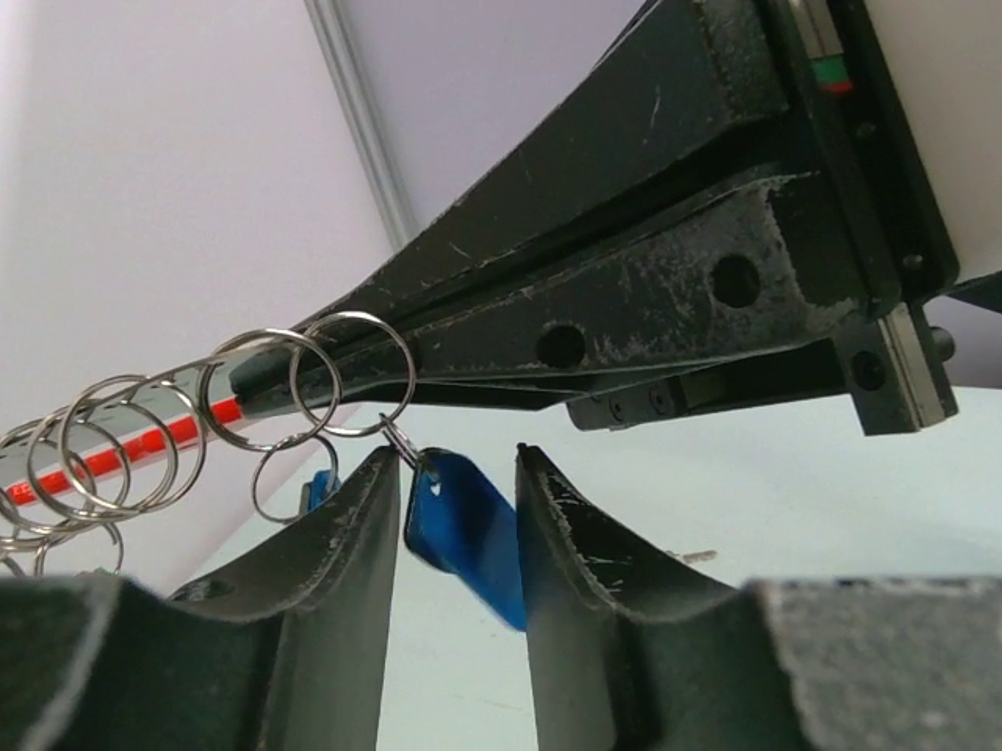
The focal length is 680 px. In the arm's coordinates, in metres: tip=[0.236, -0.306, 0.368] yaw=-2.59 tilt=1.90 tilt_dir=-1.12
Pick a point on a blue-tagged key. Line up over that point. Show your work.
Blue-tagged key: pixel (470, 529)
Spot straight below the gripper: (457, 462)
Offset right in the image ≈ 0.001 m
Offset up in the image ≈ -0.015 m
Image right, in the arm's axes = (cos(yaw), sin(yaw)) = (cos(-2.59), sin(-2.59)) = (-0.852, -0.524)
Image up, in the arm's axes = (-sin(yaw), cos(yaw)) = (0.524, -0.852)
Move = offset right × image right + offset up × image up = 0.001 × (-0.852, -0.524) + (-0.015) × (0.524, -0.852) = (-0.009, 0.012) m
Target = tip + move = (0.236, -0.306) + (-0.009, 0.012) = (0.227, -0.294) m
Length of the move = √((-0.009)² + 0.012²) = 0.015 m
Already lined up (within 0.02 m)? 0.015 < 0.02, so yes
